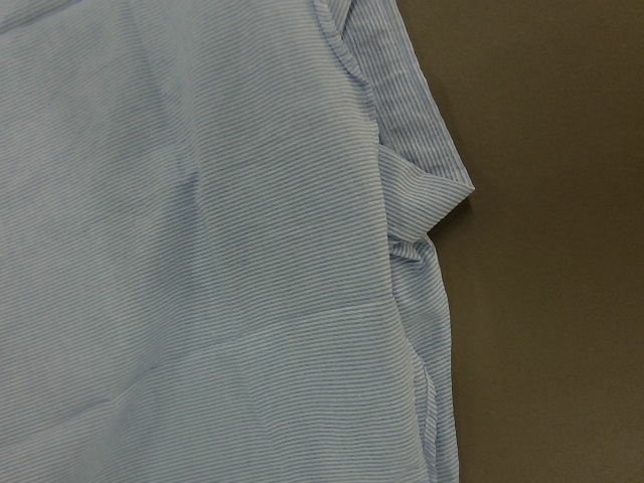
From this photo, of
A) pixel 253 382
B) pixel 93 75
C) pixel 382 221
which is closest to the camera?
pixel 382 221

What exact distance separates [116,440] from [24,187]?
18.7cm

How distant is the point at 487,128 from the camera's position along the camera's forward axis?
0.908 ft

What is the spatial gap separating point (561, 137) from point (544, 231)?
0.182ft

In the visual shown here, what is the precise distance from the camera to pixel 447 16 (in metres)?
0.28

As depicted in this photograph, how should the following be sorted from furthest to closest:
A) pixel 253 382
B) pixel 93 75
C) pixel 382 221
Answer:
pixel 93 75 → pixel 253 382 → pixel 382 221

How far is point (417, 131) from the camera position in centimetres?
27.6

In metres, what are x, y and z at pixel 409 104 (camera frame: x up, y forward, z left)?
(0.081, 0.276, -0.051)

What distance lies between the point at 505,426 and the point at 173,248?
235mm

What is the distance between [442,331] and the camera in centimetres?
28.0

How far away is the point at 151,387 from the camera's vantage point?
311 millimetres

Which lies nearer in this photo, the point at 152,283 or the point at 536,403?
the point at 536,403

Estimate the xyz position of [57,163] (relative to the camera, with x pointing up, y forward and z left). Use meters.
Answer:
(0.053, 0.324, 0.185)

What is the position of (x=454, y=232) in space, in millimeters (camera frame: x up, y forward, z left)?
(4, 282, -79)

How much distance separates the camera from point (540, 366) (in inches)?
10.84

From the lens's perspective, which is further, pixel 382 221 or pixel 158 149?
pixel 158 149

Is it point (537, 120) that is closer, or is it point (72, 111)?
point (537, 120)

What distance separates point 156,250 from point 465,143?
20.8cm

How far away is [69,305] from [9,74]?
16.9 centimetres

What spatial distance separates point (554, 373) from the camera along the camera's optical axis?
27.4cm

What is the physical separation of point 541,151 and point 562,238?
0.173 feet

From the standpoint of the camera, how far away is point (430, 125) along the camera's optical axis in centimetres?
27.5

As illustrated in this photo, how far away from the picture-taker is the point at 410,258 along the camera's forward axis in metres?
0.28
